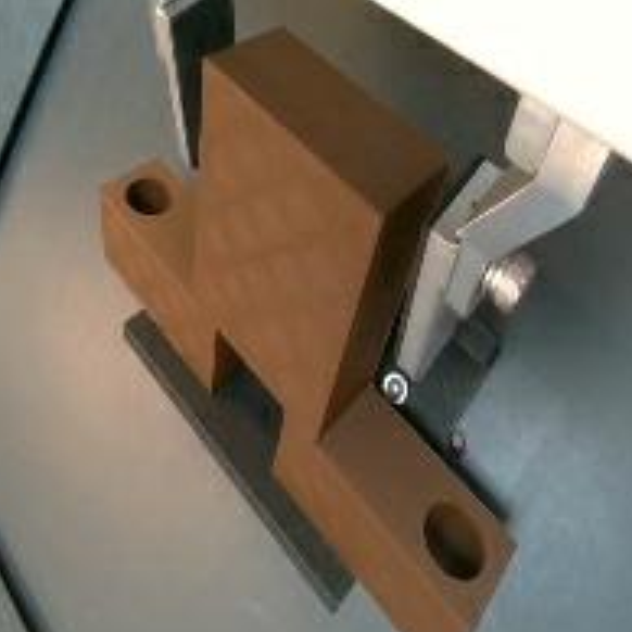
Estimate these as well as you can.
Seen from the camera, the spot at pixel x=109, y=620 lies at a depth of 247mm.
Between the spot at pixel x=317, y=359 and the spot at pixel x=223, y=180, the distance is 47mm.
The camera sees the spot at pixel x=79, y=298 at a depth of 266mm.
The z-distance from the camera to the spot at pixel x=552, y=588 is 179mm.
